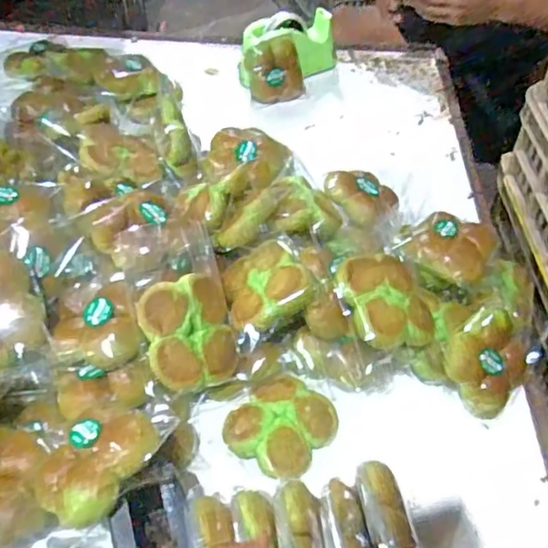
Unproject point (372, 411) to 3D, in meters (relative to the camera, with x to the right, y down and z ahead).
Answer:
(0.124, 0.174, 0.741)

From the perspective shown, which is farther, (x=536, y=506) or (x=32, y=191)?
(x=32, y=191)

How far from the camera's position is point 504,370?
2.317ft

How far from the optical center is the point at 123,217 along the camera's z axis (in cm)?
71.9

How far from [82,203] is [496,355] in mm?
553

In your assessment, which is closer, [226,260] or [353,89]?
[226,260]

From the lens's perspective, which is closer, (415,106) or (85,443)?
(85,443)

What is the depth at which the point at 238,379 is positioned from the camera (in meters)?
0.713

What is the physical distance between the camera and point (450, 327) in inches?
28.97

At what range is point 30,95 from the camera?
3.397 ft

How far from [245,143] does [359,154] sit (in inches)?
10.29

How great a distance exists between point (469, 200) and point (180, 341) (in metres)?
0.562

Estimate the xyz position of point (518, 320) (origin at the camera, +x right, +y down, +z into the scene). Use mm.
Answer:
(312, 59, 749)

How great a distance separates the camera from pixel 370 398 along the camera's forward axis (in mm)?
744

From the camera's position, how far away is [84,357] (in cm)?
63.8

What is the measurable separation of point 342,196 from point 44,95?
22.43 inches

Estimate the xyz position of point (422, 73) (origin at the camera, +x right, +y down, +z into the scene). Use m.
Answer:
(0.310, -0.418, 1.225)

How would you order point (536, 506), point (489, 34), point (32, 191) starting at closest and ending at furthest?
point (536, 506) → point (32, 191) → point (489, 34)

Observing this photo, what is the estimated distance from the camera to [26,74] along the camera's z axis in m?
1.146

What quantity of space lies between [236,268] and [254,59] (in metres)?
0.532

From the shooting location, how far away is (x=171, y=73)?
1.209m

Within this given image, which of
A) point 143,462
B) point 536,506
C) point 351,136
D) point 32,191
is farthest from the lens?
point 351,136

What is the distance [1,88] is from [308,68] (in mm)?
590
